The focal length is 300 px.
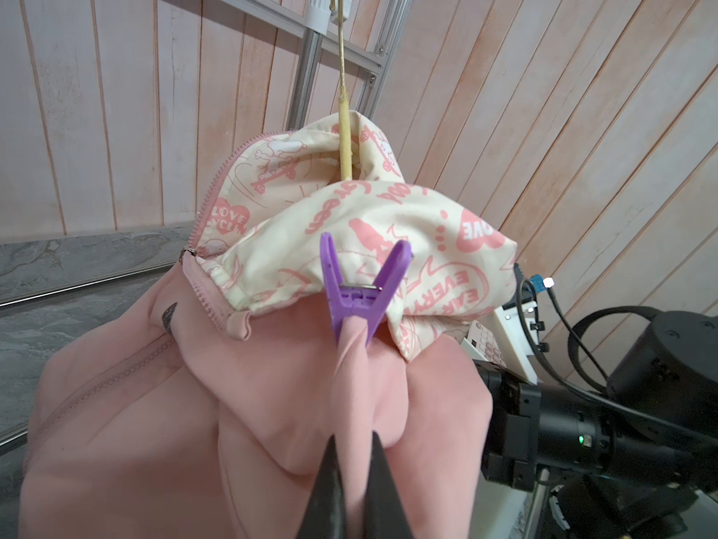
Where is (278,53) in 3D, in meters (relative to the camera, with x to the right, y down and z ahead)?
(-0.159, -0.396, 0.600)

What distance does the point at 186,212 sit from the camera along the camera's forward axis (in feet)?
2.009

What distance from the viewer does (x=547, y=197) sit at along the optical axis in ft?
2.034

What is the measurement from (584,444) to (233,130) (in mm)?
682

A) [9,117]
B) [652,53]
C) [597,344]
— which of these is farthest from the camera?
[597,344]

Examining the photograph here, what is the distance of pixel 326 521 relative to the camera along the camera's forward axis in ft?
0.203

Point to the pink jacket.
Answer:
[213, 421]

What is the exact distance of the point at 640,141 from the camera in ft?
1.718

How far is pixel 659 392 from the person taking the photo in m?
0.188

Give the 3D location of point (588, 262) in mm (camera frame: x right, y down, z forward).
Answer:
(453, -11, 596)

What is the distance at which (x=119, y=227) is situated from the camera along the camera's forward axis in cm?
53.5

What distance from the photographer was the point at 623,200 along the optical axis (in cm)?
54.9

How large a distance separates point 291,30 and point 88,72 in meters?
0.333

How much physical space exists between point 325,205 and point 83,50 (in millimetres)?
501

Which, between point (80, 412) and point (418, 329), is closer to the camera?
point (418, 329)

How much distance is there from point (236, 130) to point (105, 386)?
20.70 inches

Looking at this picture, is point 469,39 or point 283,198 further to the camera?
point 469,39

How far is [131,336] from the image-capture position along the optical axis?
9.38 inches
